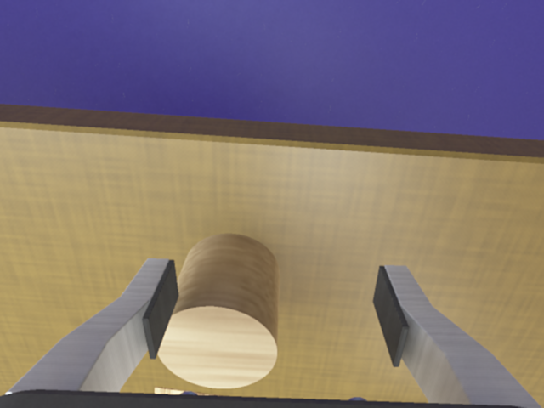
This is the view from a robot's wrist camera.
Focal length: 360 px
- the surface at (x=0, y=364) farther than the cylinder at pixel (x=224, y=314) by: 97mm.
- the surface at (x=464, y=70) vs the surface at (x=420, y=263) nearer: The surface at (x=420, y=263).
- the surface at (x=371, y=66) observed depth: 897mm.
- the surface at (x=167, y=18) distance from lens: 862mm.
